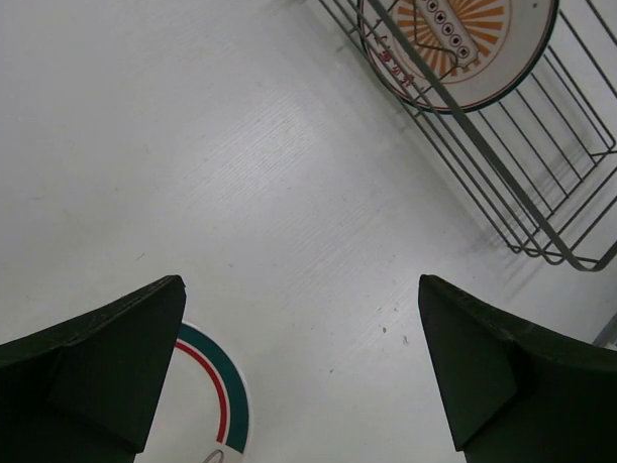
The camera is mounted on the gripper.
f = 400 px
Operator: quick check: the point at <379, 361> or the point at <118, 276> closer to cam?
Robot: point at <118, 276>
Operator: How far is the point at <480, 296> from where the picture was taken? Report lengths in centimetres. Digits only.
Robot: 44.4
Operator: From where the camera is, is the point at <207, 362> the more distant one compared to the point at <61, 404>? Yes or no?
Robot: Yes.
